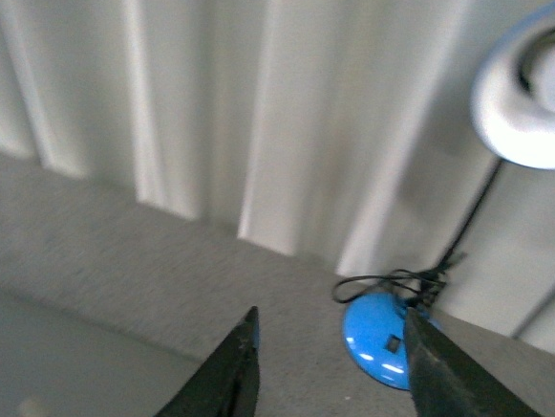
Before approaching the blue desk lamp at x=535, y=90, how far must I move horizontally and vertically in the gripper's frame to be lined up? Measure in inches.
Right by 6.2 inches, up by 1.0 inches
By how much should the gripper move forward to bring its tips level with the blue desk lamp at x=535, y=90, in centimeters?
19.5 centimeters
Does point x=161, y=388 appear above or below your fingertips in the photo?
Below
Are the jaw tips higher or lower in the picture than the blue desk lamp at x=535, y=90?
Lower
